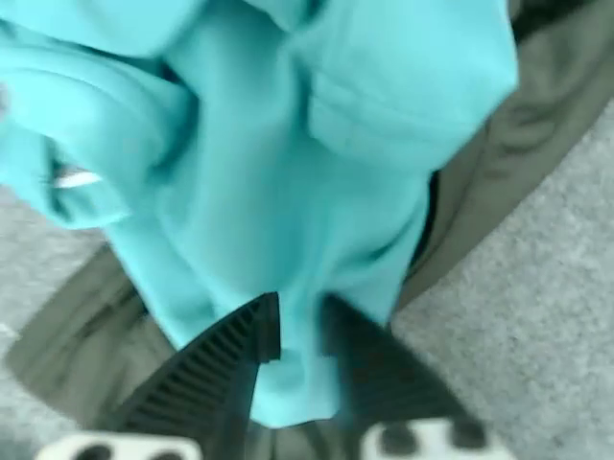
I want to know how far the olive shirt at (499, 163) is from the teal shirt at (289, 172). Report lengths in cm. Roughly is fine. Number only.

7

So how far away from us is the teal shirt at (289, 172) in this picture (cm)? Roughly is fine. Number only.

13

Guess how far the point at (489, 210) is from the lens. Report lengths in cm. Roughly is fine. Number only.

16

Depth-wise, which is further back, the point at (489, 195) or the point at (539, 46)?

point at (489, 195)

